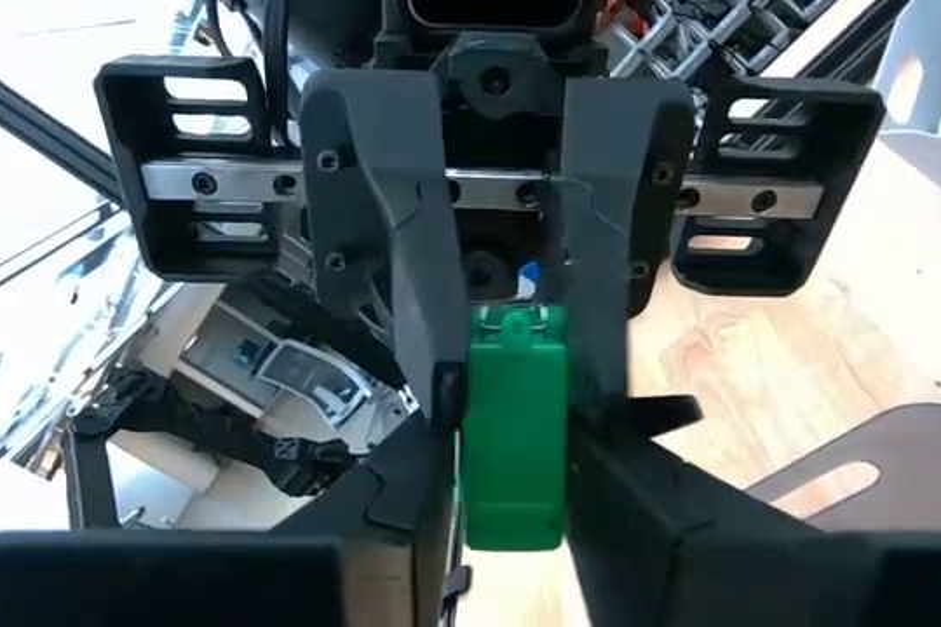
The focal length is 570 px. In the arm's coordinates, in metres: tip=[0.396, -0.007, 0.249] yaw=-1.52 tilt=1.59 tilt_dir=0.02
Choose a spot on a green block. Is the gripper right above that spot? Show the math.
Green block: pixel (514, 418)
Going straight down, the gripper lands at: (499, 413)
Gap right in the image ≈ 0.008 m
Gap up in the image ≈ -0.019 m
Image right, in the arm's axes = (cos(yaw), sin(yaw)) = (cos(-1.52), sin(-1.52)) = (0.051, -0.999)
Image up, in the arm's axes = (-sin(yaw), cos(yaw)) = (0.999, 0.051)
Move = gap right × image right + gap up × image up = 0.008 × (0.051, -0.999) + (-0.019) × (0.999, 0.051) = (-0.019, -0.009) m
New position = tip + move = (0.396, -0.007) + (-0.019, -0.009) = (0.377, -0.016) m
Length of the move = √((-0.019)² + (-0.009)²) = 0.021 m
Lined up (within 0.02 m)? 0.021 ≥ 0.02, so no
